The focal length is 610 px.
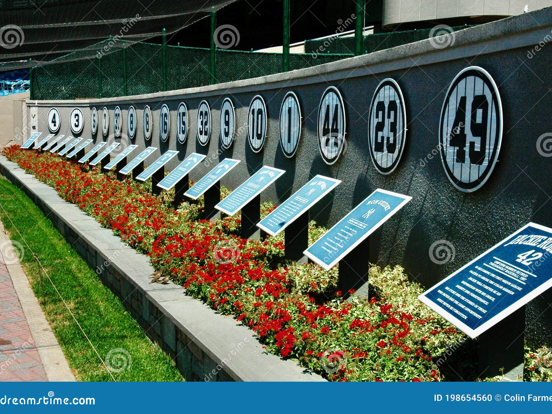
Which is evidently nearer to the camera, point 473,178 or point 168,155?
point 473,178

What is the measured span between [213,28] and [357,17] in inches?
210

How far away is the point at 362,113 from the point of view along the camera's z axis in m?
7.43

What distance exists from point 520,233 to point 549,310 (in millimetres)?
915

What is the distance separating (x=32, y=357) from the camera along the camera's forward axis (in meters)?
6.03

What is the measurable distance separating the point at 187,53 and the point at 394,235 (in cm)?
1050

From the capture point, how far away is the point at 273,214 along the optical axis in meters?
7.05

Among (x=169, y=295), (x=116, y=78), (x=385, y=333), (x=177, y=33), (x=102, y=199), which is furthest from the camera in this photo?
(x=177, y=33)

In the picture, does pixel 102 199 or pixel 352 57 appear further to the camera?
pixel 102 199

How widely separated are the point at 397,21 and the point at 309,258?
647 inches

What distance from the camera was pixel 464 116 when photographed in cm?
551

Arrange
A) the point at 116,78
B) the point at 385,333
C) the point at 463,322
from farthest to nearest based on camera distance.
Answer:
1. the point at 116,78
2. the point at 385,333
3. the point at 463,322

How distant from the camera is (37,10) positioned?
8995mm

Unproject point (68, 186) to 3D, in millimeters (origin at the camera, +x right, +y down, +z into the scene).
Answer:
(-4629, -449, 13699)

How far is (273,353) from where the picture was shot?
488 cm

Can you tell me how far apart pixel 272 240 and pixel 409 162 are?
2.43 metres

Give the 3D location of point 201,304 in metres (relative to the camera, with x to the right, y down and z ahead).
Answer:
(-0.76, 0.99, 6.20)

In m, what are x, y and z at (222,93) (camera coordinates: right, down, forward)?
(-1.05, -2.23, 12.05)

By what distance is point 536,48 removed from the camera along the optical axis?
4747 mm

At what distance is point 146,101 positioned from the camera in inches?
643

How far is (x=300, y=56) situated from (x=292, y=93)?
18.4ft

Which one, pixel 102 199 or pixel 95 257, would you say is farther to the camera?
pixel 102 199

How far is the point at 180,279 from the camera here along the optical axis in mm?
6918
